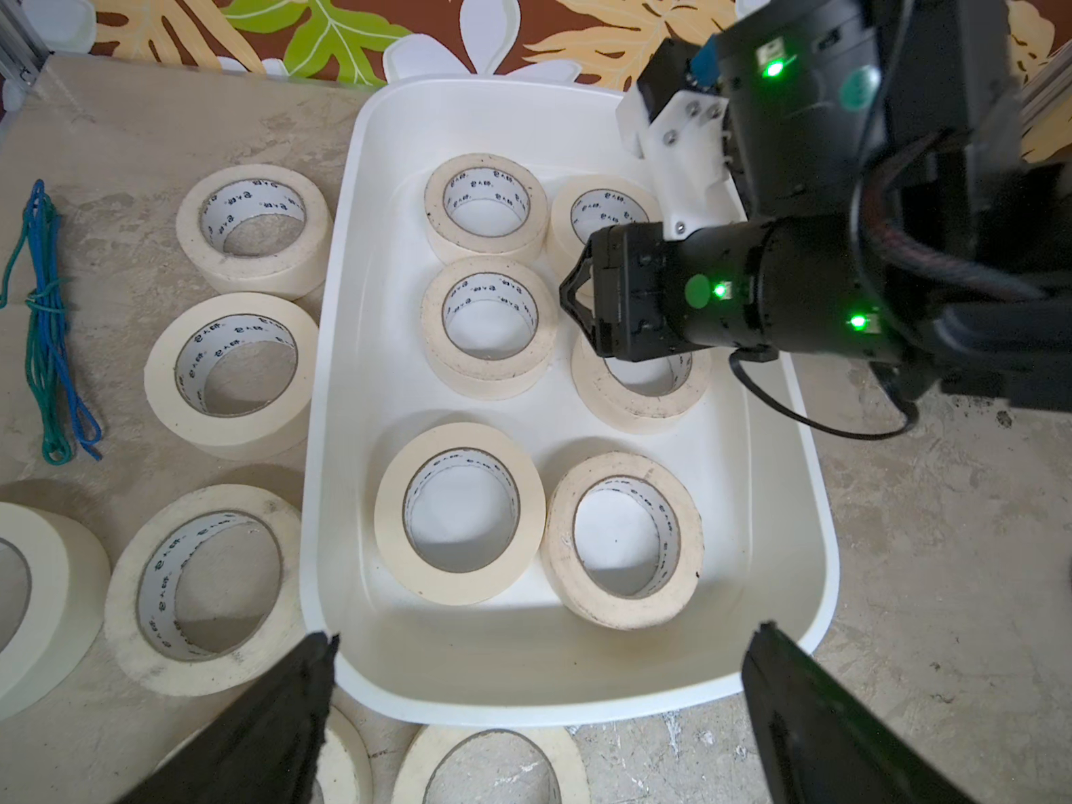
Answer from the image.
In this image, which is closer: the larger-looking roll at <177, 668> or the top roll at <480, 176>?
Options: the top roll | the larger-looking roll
the larger-looking roll
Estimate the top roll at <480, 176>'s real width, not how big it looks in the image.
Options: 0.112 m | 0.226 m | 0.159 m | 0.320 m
0.112 m
